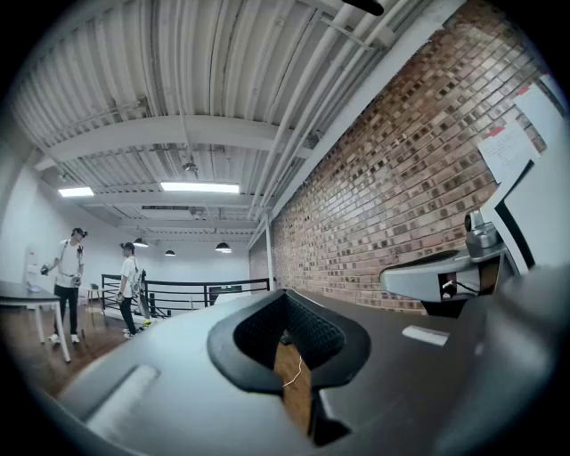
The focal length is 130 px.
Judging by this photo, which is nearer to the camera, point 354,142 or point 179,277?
point 354,142

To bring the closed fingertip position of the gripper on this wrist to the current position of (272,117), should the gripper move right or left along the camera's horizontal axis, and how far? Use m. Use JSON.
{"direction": "left", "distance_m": 0.180}

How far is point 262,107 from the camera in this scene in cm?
130.0

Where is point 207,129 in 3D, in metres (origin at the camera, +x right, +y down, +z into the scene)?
(-0.861, -1.046, 1.172)

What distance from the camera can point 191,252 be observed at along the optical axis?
520.5 centimetres

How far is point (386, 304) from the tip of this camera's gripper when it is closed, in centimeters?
104.1

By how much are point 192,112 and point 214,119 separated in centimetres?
30.8

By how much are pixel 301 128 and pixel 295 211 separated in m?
1.194

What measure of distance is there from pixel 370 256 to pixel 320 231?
0.674 meters

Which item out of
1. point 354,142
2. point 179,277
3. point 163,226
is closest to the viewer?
point 354,142

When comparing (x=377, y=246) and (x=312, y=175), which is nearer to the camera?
(x=377, y=246)

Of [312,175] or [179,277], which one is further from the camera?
[179,277]

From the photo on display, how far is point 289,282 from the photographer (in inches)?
88.79

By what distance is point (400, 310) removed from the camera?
62.1 cm

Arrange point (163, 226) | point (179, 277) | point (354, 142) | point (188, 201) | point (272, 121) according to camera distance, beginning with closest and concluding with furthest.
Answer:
point (354, 142) < point (272, 121) < point (188, 201) < point (163, 226) < point (179, 277)

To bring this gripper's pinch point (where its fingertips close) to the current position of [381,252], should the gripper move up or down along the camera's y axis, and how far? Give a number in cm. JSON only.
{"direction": "down", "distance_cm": 13.7}

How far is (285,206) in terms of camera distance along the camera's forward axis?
8.285 feet

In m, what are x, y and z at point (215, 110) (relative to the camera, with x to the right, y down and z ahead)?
(-0.849, -1.373, 1.222)

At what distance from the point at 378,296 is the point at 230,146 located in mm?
2454

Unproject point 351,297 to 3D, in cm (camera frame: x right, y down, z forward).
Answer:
(56.5, 62.4, 102.0)

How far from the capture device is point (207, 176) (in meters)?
2.330

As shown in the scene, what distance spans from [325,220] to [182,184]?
1929 mm

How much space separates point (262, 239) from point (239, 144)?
3.316 meters

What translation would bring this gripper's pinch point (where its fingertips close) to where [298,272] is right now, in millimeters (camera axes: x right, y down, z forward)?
(186, 656, 1849)

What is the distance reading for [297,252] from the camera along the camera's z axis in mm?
2007

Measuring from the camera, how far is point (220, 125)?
1245 mm

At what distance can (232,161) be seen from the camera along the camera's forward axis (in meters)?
2.081
